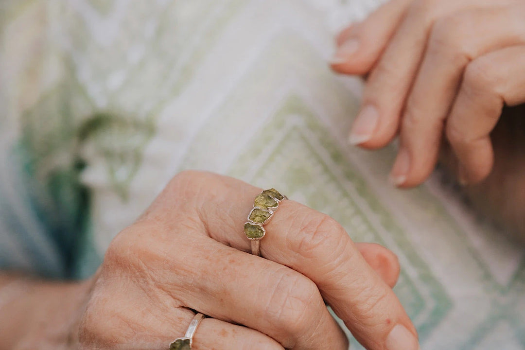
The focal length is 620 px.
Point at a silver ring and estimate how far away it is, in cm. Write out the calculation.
Position in the image: (261, 217)
Endpoints: (251, 253), (272, 188)
Size in pixels = √((272 − 251)² + (253 − 188)²) = 68 px
True size ≈ 1.9 cm
Distance = focal length × true size ÷ size in pixels = 620 × 1.9 ÷ 68 = 17.3 cm
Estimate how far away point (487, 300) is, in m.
0.23
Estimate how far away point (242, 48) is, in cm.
23.8
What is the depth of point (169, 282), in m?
0.17
